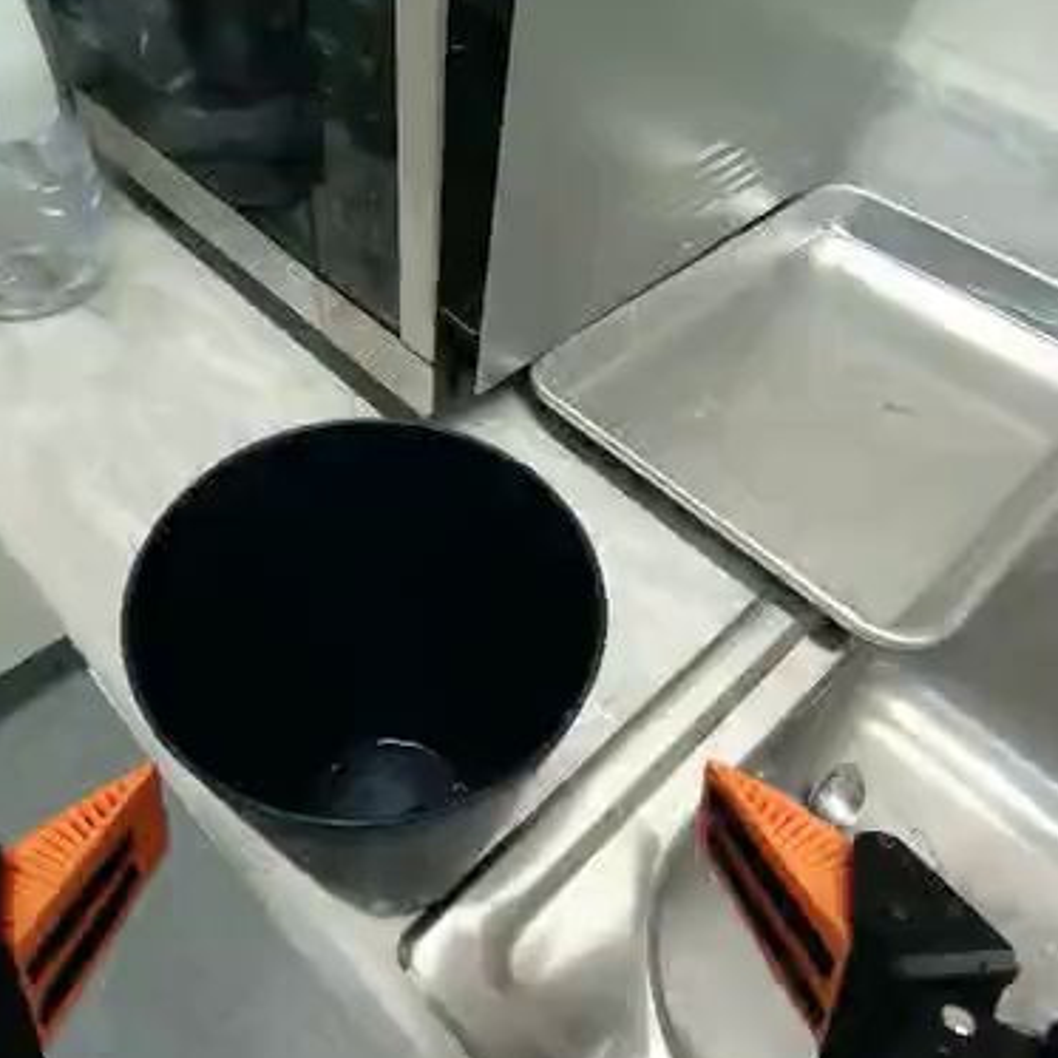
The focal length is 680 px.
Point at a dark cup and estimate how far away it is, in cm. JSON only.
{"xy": [364, 614], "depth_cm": 22.9}
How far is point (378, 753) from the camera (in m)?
0.283
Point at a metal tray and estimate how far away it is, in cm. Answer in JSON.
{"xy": [863, 392], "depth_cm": 39.8}
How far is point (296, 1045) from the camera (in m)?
0.927
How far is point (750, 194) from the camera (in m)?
0.411
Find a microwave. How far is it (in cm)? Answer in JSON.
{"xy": [446, 131], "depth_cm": 23.1}
